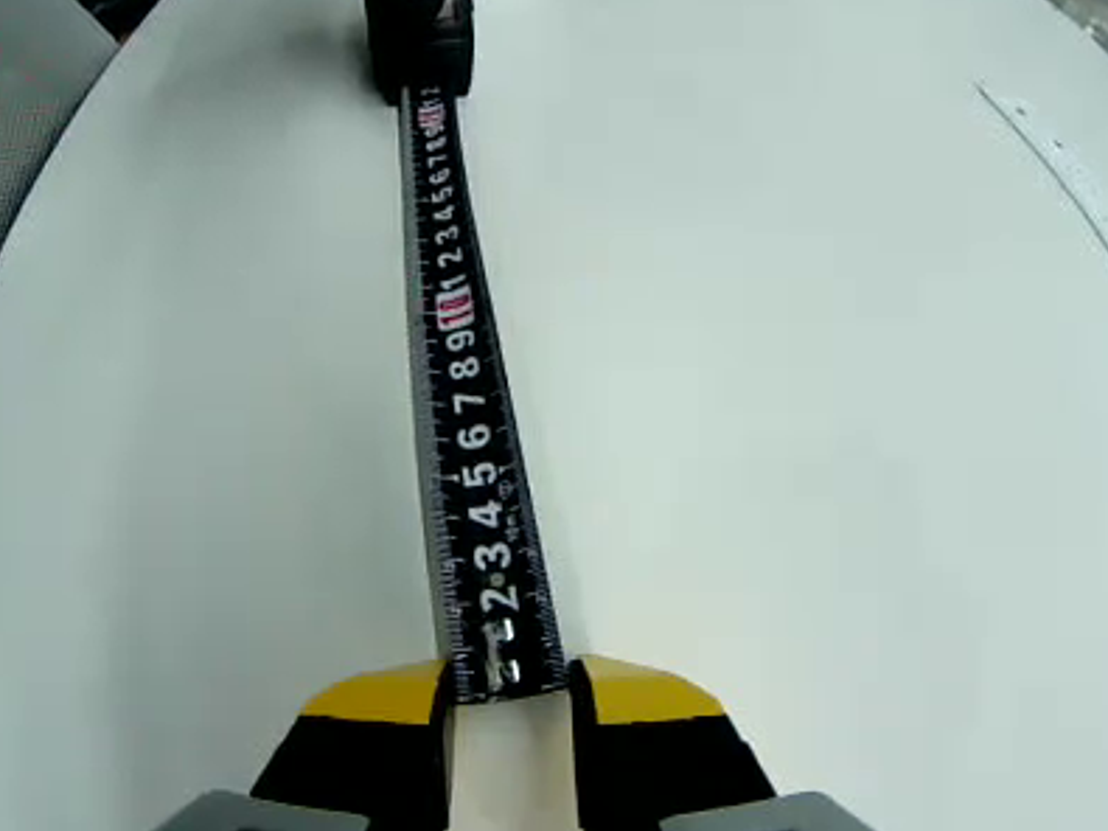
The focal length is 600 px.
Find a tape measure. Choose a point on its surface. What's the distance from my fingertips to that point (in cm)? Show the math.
Where the fingertips would meet: pixel (513, 655), depth ≈ 12.5 cm
Tape measure: pixel (495, 613), depth ≈ 11.6 cm
Ahead = object depth - fingertip depth = 11.6 - 12.5 = -0.9 cm
Right of the fingertips ≈ -0.4 cm
Down from the fingertips ≈ -1.4 cm
Distance = sqrt(ahead^2 + right^2 + down^2) = sqrt((-0.9)^2 + (-0.4)^2 + (-1.4)^2) = 1.7 cm
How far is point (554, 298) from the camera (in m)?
0.179
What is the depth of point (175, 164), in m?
0.231
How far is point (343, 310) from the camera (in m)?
0.181
